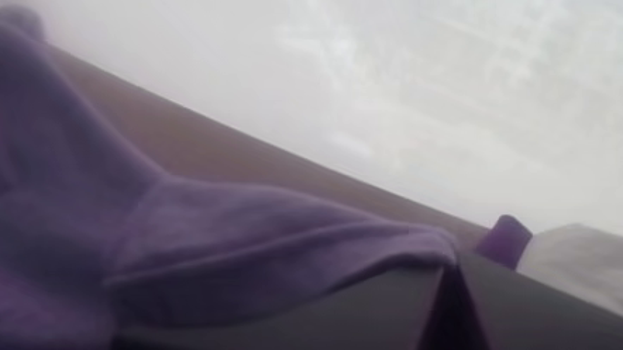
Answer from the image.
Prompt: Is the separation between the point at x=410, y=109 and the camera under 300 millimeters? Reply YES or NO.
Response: NO

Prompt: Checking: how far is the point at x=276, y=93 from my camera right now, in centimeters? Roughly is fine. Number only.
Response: 56

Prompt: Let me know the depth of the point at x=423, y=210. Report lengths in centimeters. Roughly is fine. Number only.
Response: 36

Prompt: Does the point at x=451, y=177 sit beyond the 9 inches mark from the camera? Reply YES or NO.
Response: YES

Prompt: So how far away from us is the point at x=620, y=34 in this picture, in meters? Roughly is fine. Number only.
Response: 0.40

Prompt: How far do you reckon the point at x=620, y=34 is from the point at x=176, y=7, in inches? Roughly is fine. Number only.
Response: 20

